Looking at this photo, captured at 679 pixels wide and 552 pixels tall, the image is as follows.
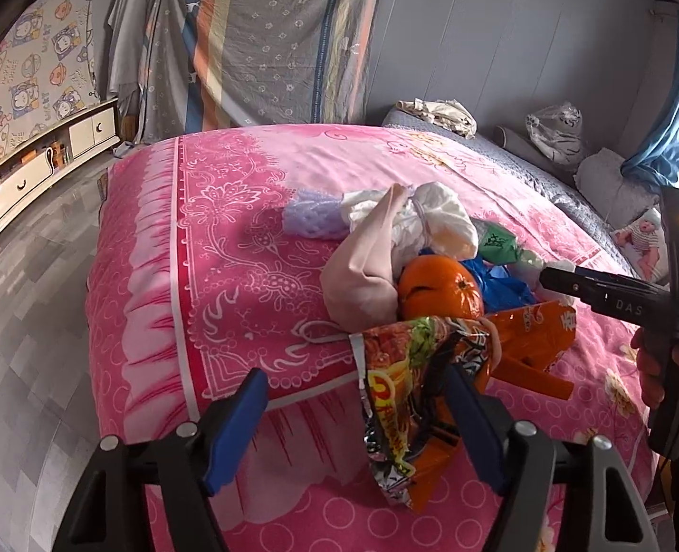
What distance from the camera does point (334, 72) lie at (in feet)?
4.624

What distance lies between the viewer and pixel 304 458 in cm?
11.2

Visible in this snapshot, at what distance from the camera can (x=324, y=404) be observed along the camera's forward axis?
13.4 centimetres

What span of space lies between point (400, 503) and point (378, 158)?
0.431m

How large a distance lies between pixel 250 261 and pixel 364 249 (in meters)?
0.100

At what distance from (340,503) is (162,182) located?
33.7 centimetres

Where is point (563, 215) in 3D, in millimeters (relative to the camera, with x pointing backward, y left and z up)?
(-442, -435, 129)

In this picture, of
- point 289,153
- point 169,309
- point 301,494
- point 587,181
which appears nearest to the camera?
point 301,494

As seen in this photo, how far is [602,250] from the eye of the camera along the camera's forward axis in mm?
380

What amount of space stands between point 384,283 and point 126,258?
0.655ft

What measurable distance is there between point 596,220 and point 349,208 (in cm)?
165.9

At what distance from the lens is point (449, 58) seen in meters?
1.575

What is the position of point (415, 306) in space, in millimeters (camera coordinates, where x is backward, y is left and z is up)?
(-157, -42, -17)

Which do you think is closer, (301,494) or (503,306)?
(301,494)

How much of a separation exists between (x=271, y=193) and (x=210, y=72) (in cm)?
189.4

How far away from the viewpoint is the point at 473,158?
1.831 ft

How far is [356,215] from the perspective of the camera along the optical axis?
0.193m

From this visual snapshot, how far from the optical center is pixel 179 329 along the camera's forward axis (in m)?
0.150

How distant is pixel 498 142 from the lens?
1726 mm

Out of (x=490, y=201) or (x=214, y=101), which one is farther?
(x=214, y=101)

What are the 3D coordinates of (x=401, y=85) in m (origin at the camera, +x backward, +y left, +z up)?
(-1.788, -0.431, 1.413)

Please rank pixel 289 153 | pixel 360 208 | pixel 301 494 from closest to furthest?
pixel 301 494 < pixel 360 208 < pixel 289 153

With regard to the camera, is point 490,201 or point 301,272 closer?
point 301,272
